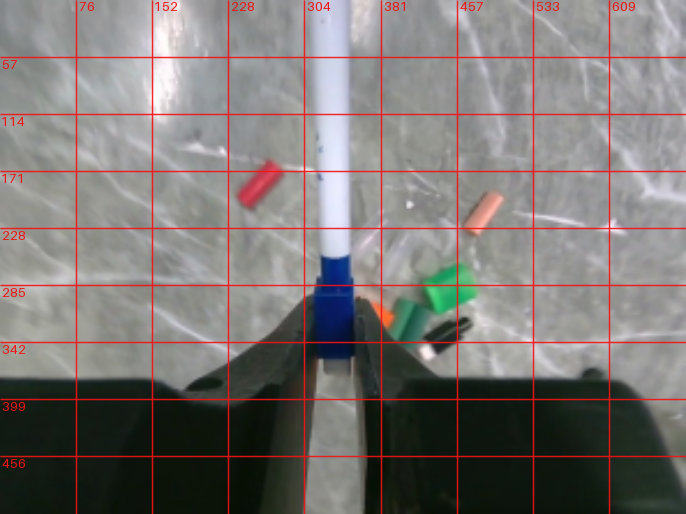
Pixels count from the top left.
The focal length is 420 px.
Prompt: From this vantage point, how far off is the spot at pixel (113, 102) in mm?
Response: 232 millimetres

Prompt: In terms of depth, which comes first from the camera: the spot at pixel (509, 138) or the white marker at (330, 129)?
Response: the white marker at (330, 129)

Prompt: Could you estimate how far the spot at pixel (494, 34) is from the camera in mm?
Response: 270 millimetres

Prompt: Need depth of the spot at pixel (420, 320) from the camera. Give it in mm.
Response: 281 millimetres

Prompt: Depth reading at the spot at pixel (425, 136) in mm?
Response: 271 millimetres

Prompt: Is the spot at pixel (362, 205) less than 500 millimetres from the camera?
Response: yep

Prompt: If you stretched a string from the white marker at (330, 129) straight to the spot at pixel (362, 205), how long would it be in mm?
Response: 163 millimetres

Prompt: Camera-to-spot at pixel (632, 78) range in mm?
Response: 294 millimetres

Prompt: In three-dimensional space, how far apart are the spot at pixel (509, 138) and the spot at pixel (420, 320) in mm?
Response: 137 millimetres

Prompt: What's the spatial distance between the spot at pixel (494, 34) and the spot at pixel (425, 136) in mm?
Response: 80 millimetres

